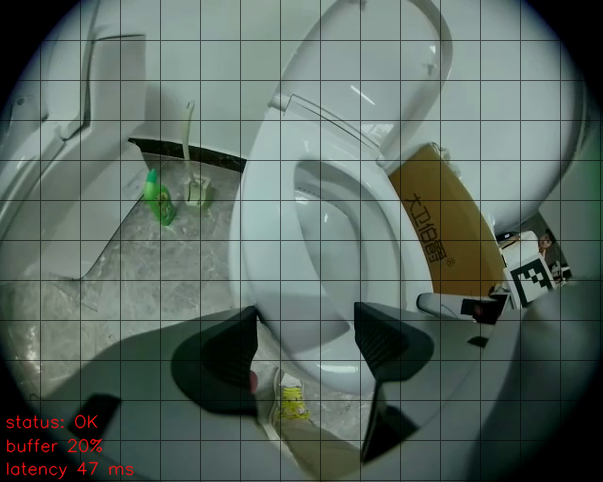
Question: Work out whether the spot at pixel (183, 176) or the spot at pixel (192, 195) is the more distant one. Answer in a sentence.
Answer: That would be the spot at pixel (183, 176).

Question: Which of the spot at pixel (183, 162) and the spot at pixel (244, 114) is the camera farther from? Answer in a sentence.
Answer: My answer is the spot at pixel (183, 162).

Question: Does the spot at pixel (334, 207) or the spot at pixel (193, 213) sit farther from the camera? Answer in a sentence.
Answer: The spot at pixel (193, 213) is the farther one.

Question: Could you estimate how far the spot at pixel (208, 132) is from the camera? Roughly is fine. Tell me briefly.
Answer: About 49 centimeters from the camera.

